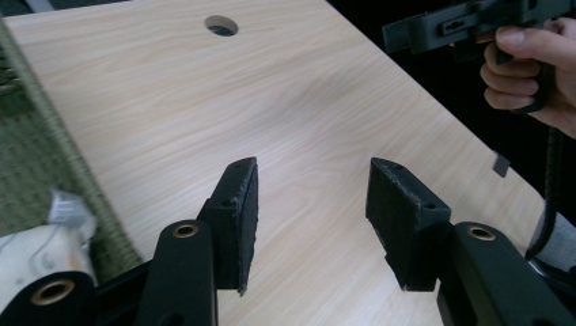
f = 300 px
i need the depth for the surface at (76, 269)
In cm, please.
19.9 cm, roughly.
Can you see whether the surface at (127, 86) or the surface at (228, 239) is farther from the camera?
The surface at (127, 86) is farther.
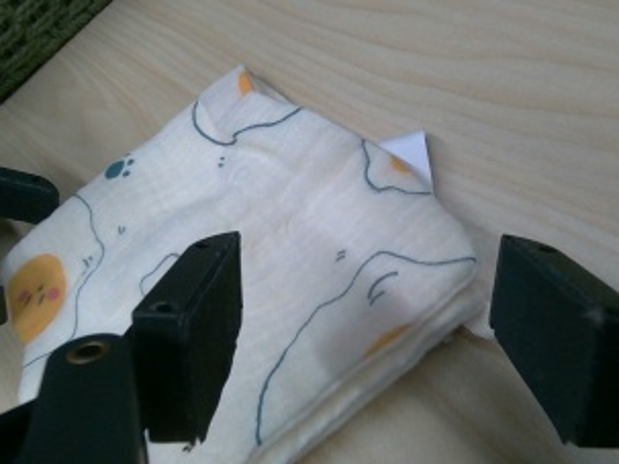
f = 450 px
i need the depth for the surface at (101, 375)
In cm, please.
6.1 cm, roughly.
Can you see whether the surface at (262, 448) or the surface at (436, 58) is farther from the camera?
The surface at (436, 58) is farther.
